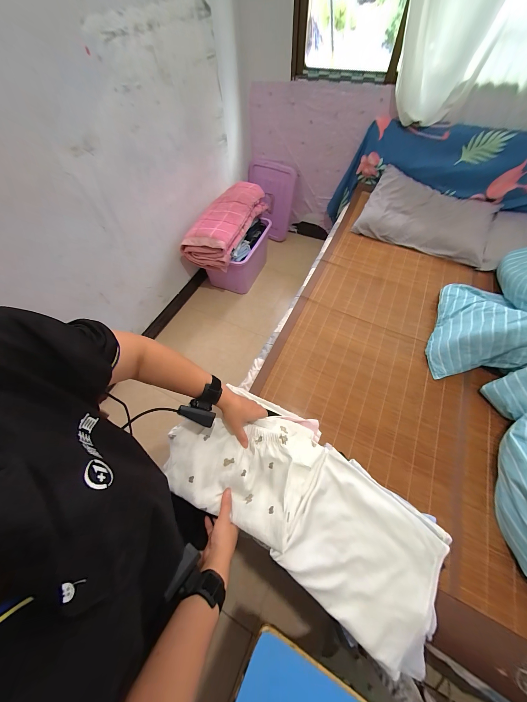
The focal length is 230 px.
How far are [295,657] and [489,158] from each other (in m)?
2.136

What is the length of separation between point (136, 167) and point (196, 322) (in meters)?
0.865

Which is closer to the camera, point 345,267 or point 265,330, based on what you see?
point 345,267

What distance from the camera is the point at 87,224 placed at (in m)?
0.924

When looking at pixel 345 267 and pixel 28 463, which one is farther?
pixel 345 267

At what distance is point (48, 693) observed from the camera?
5.09 inches

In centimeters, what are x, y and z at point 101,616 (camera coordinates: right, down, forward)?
(-11.0, 18.1, 15.8)

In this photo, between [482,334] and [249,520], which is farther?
[482,334]

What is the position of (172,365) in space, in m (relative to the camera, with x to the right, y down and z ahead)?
(-0.158, 0.025, 0.405)

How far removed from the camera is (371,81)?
1.195m

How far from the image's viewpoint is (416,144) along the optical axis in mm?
1258

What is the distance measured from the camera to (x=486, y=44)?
3.135 feet

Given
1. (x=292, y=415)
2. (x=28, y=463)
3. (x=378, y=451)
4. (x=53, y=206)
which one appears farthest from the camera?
(x=53, y=206)

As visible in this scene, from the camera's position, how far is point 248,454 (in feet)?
1.655

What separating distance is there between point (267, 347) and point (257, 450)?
0.546 meters

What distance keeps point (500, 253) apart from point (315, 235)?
4.075ft

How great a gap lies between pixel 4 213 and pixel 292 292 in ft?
4.790

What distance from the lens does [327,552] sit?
43.4 cm

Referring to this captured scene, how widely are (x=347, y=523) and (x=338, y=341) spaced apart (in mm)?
693

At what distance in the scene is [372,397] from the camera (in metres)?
0.911

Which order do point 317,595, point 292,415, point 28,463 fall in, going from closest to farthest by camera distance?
point 28,463, point 317,595, point 292,415

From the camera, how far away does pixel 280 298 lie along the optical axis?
174.5 centimetres

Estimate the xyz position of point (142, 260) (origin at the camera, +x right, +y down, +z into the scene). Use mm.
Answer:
(-704, -528, 1361)
